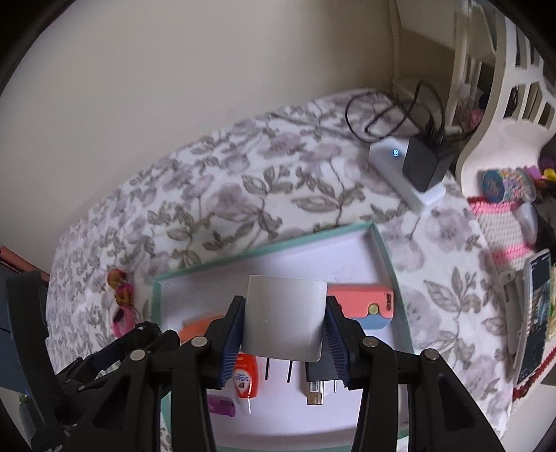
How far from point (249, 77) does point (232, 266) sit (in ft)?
1.25

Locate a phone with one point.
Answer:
(535, 313)

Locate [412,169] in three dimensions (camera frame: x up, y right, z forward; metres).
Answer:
(0.087, 0.151, 0.204)

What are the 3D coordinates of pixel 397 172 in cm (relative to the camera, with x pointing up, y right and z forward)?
(9.1, 14.6, 23.1)

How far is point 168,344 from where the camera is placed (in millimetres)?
150

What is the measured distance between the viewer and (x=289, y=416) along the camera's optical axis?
179mm

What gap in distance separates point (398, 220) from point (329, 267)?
0.348 ft

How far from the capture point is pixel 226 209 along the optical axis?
30.9 cm

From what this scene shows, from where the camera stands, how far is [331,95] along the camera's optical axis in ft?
1.22

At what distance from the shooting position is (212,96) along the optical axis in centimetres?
35.7

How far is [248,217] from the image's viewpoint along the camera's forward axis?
29.2 centimetres

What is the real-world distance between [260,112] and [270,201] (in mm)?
260

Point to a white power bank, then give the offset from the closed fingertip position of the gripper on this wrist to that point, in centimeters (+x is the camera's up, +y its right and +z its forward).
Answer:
(400,170), offset (13.0, 14.8, 10.1)

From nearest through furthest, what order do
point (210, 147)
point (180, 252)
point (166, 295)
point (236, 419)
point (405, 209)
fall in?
point (236, 419) → point (405, 209) → point (166, 295) → point (180, 252) → point (210, 147)

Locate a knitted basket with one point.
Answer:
(500,223)

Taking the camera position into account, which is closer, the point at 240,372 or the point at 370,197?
the point at 240,372

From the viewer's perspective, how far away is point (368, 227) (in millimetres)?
220

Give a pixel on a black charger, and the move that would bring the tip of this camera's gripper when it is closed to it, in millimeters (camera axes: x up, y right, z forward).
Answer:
(426, 163), offset (121, 149, 45)

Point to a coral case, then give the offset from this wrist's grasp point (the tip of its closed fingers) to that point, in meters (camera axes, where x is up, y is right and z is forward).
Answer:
(361, 301), offset (-0.018, 0.076, 0.064)

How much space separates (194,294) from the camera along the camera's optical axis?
26.6 centimetres

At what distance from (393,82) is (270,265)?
0.52 m

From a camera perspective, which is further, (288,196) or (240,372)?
(288,196)

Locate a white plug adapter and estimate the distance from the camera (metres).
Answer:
(285, 316), 0.105 metres
